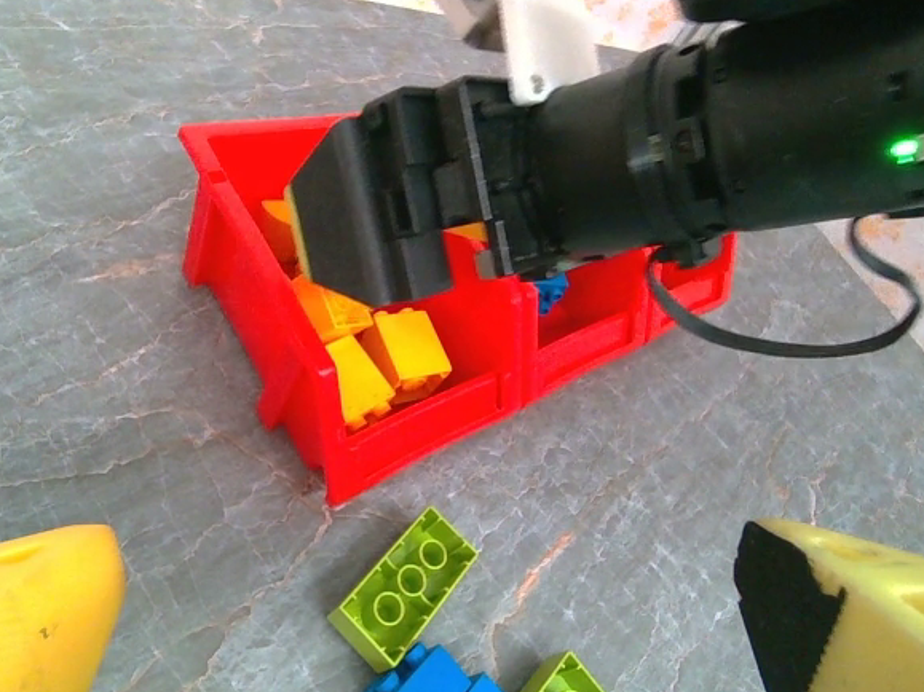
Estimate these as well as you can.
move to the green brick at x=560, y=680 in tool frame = right by 0.060 m, down by 0.188 m and forward by 0.109 m
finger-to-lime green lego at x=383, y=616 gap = 0.189 m
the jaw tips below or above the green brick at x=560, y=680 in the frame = above
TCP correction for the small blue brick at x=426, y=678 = right by 0.001 m and down by 0.154 m
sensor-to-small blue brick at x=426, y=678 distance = 0.237 m
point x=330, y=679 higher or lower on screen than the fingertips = lower
